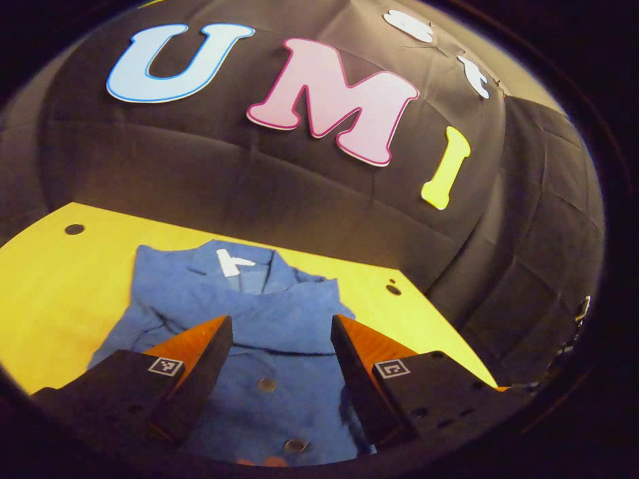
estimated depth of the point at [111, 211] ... 14.0 inches
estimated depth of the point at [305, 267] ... 20.6 inches
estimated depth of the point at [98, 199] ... 12.6 inches
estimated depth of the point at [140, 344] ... 6.2 inches
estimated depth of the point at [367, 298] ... 19.6 inches
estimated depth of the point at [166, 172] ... 14.5 inches
